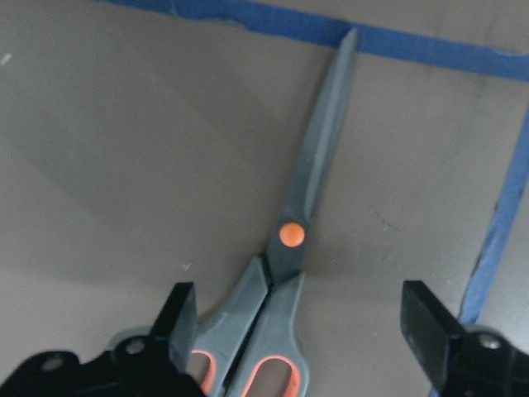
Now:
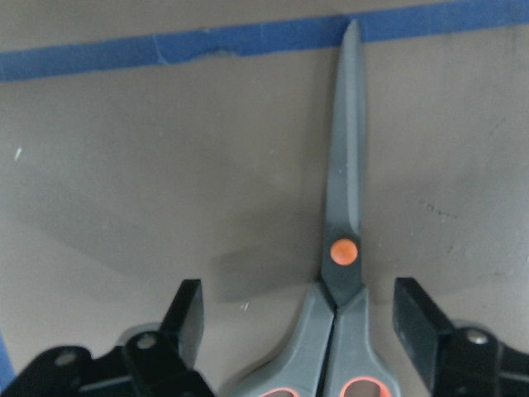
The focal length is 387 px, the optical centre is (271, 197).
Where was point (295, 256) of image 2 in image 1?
[247, 229]
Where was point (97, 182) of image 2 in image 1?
[78, 108]
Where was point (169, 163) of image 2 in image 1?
[153, 109]
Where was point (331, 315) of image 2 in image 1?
[265, 291]
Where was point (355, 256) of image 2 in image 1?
[301, 242]
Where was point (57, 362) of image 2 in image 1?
on the gripper
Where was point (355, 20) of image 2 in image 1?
[355, 29]
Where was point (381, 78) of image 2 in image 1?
[364, 87]
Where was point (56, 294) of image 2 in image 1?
[3, 208]
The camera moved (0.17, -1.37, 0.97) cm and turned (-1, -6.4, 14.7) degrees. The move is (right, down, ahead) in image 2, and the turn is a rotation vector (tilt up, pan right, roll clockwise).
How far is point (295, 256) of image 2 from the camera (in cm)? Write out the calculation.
Same point in image 1: (247, 229)
Lens distortion: small
With the camera's turn undone = (247, 229) rotated by (1, 6.4, -14.7) degrees = (298, 222)
Shift in y = 222 − 256 = -34 px
Pixels from centre = 222 − 197 = 25 px
Depth = (focal length × move down − pixels from centre × move ahead) / shift = (387 × (-1.37) − 25 × 0.97) / (-34) = (-530.19 − 24.25) / (-34) = -554.44 / (-34) = 16.3 cm
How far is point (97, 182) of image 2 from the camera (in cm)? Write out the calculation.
Same point in image 1: (78, 108)
Lens distortion: small
With the camera's turn undone = (78, 108) rotated by (1, 6.4, -14.7) degrees = (112, 150)
Shift in y = 150 − 182 = -32 px
Pixels from centre = 150 − 197 = -47 px
Depth = (focal length × move down − pixels from centre × move ahead) / shift = (387 × (-1.37) − (-47) × 0.97) / (-32) = (-530.19 − (-45.59)) / (-32) = -484.6 / (-32) = 15.1 cm
